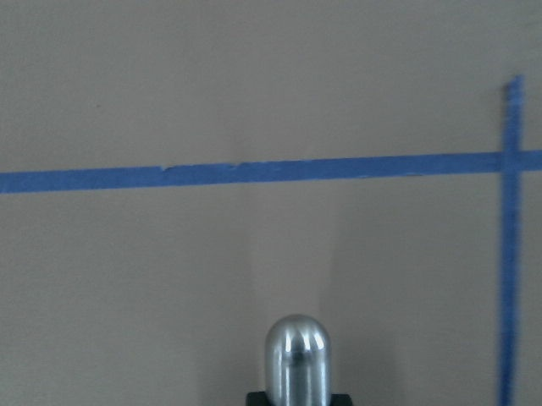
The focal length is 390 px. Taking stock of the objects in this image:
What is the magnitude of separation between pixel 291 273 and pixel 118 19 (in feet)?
0.475

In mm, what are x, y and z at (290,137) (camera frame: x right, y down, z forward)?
(9, -32, 187)

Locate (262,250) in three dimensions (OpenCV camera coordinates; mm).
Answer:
(-4, 22, 189)

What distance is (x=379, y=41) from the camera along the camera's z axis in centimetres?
18.6

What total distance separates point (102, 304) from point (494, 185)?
0.649ft

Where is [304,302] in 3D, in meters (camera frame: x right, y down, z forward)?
(0.016, 0.047, 0.191)

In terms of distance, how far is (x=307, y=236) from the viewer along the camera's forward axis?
7.47 inches

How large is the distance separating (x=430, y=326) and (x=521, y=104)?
11.6 cm

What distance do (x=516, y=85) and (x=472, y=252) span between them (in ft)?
0.273

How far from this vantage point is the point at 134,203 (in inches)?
7.37

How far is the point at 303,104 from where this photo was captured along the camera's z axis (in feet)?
0.612

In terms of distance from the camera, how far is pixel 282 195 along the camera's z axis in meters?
0.189

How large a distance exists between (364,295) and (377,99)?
9.5 cm

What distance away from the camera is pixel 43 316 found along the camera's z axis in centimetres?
18.9

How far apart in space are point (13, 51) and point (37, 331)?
133mm

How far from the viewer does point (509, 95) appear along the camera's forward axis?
188 mm

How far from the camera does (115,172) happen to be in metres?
0.186

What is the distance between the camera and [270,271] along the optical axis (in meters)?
0.190
